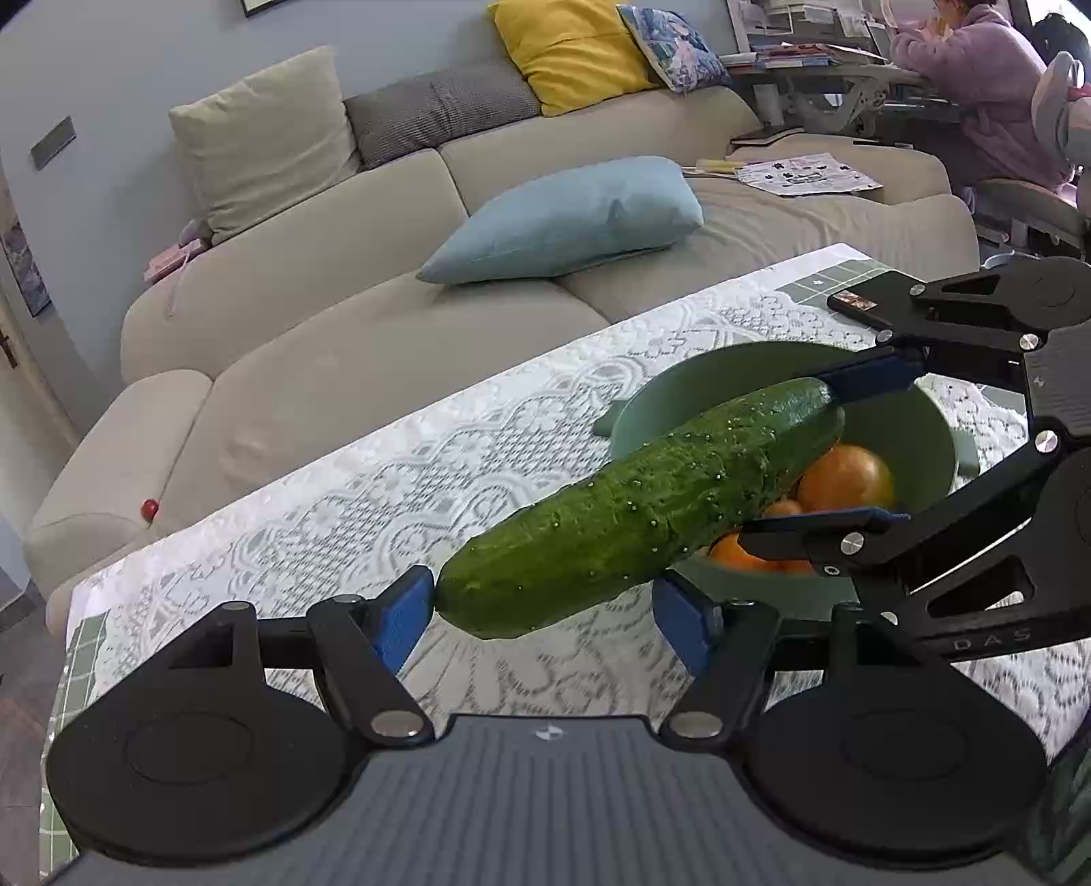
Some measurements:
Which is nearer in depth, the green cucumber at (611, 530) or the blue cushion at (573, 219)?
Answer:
Pretty sure it's the green cucumber.
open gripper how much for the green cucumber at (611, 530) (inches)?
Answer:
1.4 inches or so.
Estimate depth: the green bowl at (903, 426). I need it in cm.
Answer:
That's 25.6 centimetres.
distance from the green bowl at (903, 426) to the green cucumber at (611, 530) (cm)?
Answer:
Roughly 23.6 centimetres in a straight line.
